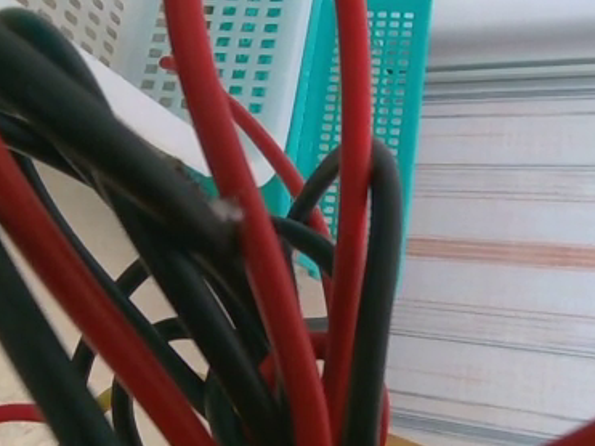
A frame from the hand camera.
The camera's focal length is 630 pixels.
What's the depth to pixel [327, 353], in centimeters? Roughly 7.4 cm
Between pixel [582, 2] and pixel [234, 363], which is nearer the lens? Pixel [234, 363]
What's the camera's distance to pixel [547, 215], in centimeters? Roughly 79.7 cm
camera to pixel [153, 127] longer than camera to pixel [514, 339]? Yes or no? No
